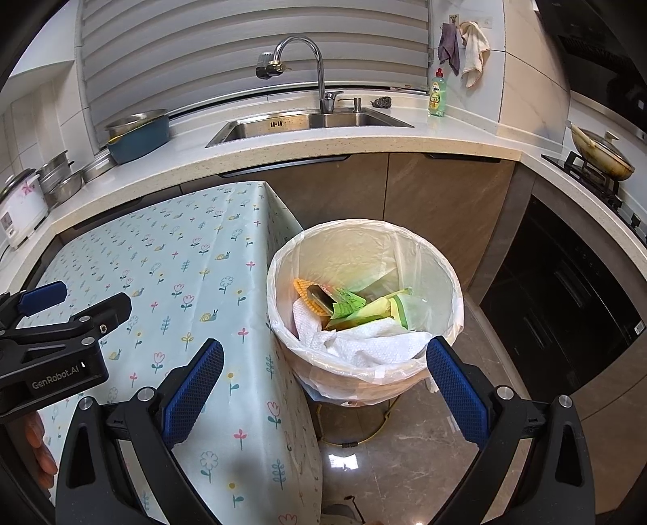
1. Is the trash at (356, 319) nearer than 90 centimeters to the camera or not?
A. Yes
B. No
A
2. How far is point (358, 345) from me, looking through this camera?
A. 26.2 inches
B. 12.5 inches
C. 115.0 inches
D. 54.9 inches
B
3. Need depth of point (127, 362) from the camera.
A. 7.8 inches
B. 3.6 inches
A
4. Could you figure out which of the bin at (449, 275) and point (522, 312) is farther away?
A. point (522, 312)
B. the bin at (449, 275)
A
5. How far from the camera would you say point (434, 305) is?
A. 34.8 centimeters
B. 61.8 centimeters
A
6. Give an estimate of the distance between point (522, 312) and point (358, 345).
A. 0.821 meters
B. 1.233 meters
A
